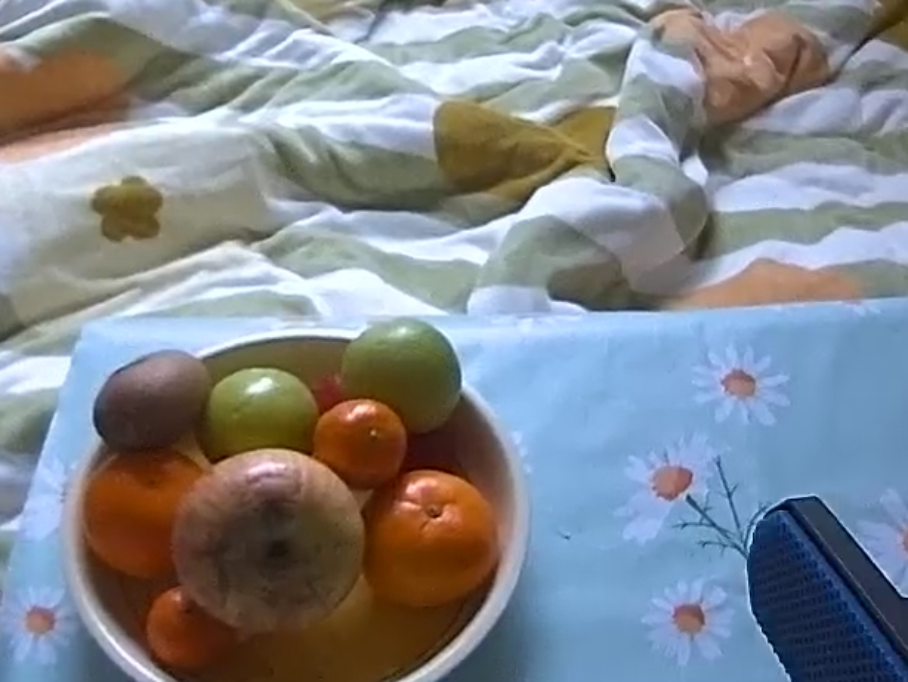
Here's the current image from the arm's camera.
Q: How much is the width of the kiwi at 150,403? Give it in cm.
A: Close to 5.4 centimeters.
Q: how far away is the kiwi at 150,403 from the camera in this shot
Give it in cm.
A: Its depth is about 36.9 centimeters.
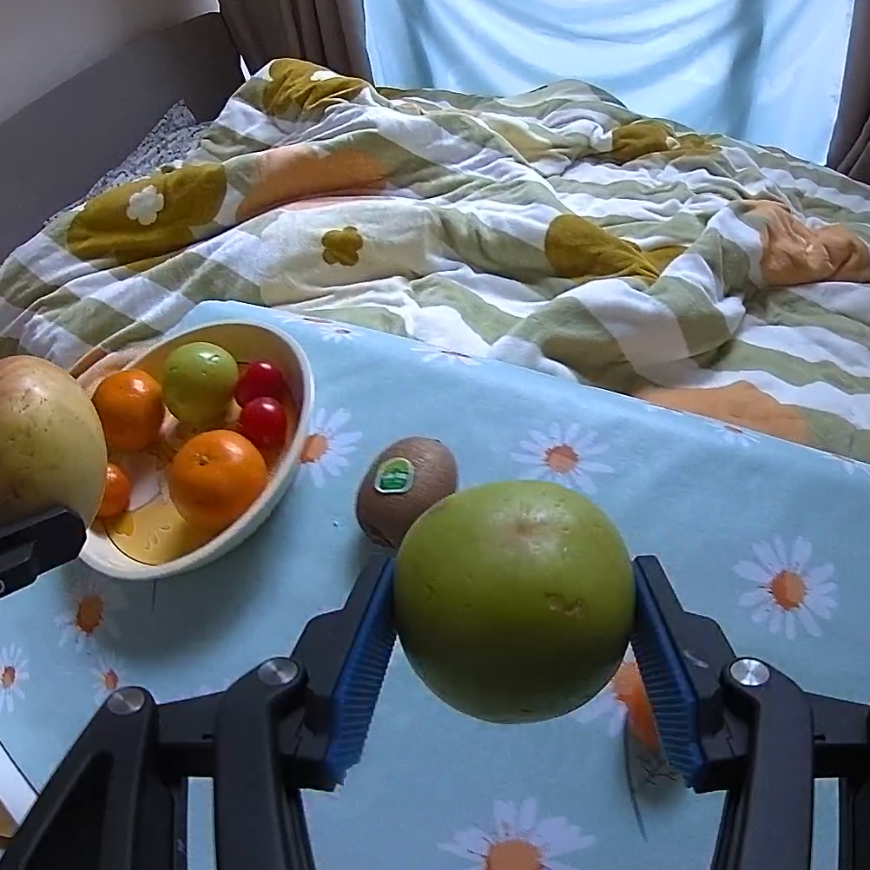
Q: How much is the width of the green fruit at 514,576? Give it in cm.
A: Close to 4.7 centimeters.
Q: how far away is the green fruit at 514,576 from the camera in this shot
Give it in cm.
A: Its depth is about 9.1 centimeters.
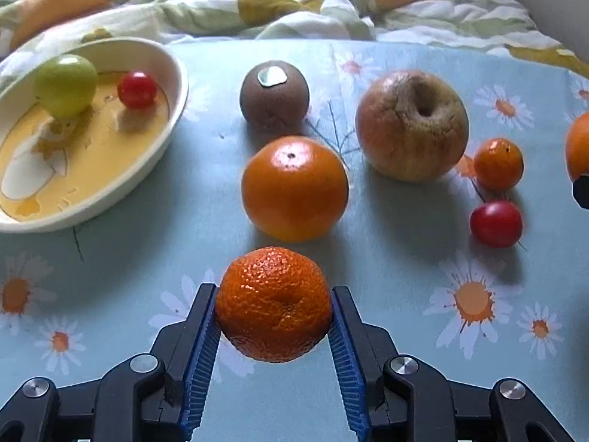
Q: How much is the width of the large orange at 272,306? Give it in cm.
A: Close to 3.4 centimeters.
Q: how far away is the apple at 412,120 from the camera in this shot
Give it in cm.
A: Its depth is about 19.2 centimeters.
